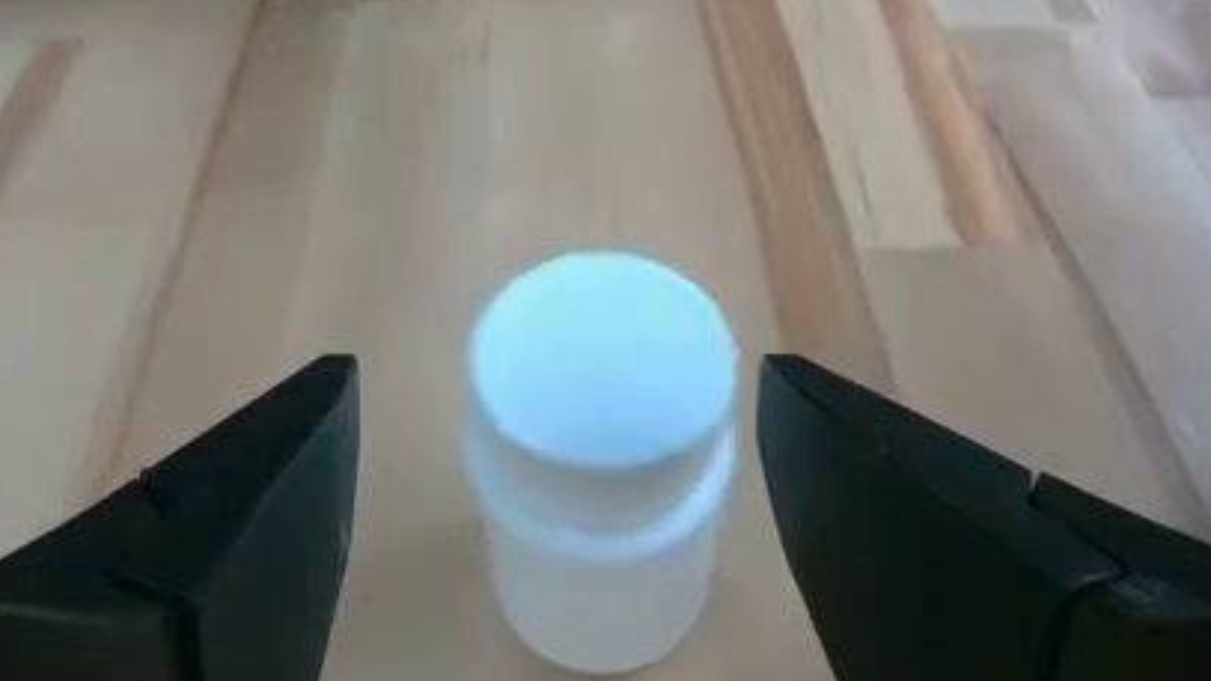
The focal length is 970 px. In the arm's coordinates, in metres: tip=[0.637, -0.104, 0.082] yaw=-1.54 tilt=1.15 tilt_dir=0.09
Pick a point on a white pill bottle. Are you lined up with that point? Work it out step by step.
White pill bottle: pixel (599, 459)
Where the gripper would land if lowered vertically: (588, 513)
Offset right in the image: about 0.001 m
Offset up in the image: about 0.002 m
Image right, in the arm's axes = (cos(yaw), sin(yaw)) = (cos(-1.54), sin(-1.54)) = (0.031, -1.000)
Image up, in the arm's axes = (-sin(yaw), cos(yaw)) = (1.000, 0.031)
Move = offset right * image right + offset up * image up = 0.001 * (0.031, -1.000) + 0.002 * (1.000, 0.031) = (0.002, -0.001) m
Goal = tip + move = (0.637, -0.104) + (0.002, -0.001) = (0.639, -0.105) m
Length of the move = sqrt(0.002^2 + (-0.001)^2) = 0.002 m
Lined up (within 0.02 m)? 0.002 < 0.02, so yes
